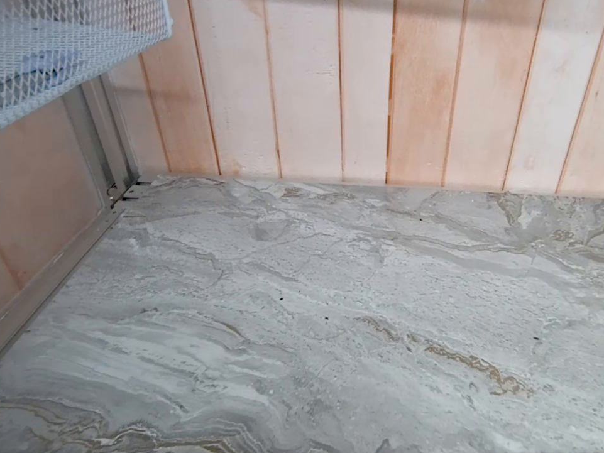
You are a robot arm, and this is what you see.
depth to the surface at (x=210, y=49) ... 0.417m
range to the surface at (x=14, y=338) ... 0.303m
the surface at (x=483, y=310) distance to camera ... 0.276m
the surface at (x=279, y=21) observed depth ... 0.394m
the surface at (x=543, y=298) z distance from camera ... 0.276m
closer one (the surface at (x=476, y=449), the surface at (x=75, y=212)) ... the surface at (x=476, y=449)
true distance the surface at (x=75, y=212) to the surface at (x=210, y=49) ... 0.176m
